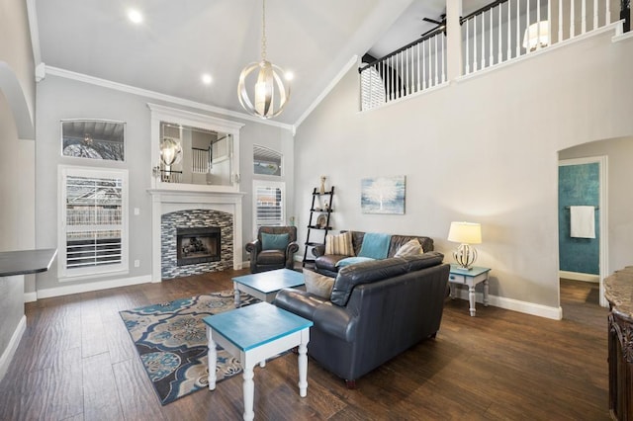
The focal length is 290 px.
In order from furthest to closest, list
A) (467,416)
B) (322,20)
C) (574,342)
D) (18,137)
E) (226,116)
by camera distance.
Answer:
1. (226,116)
2. (322,20)
3. (18,137)
4. (574,342)
5. (467,416)

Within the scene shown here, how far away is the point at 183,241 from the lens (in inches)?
233

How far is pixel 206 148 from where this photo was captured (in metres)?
6.21

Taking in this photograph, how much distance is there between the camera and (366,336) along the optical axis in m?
2.22

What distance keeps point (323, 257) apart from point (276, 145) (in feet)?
11.1

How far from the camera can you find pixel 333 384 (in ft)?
7.51

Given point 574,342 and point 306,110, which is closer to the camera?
point 574,342

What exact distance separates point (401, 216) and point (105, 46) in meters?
5.51

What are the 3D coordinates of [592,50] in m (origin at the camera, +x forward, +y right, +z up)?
(3.39, 3.24, 1.87)

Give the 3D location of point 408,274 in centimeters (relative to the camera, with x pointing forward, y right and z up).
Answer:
(254, 81, -56)

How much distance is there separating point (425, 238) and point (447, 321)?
1453 mm

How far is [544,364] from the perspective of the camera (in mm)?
2592

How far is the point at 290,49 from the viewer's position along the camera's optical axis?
5.46 m

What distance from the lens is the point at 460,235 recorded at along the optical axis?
12.9 ft

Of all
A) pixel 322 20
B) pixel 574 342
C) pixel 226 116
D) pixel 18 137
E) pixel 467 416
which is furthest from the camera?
pixel 226 116

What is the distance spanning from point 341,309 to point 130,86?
216 inches

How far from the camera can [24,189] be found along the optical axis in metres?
4.05

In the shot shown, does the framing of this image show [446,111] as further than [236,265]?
No

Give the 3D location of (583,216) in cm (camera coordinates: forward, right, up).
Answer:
(521, 479, -12)

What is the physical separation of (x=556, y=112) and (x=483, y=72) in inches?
44.9

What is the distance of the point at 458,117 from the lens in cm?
451

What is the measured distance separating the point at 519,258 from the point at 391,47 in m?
5.08

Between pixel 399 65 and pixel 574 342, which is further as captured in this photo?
pixel 399 65
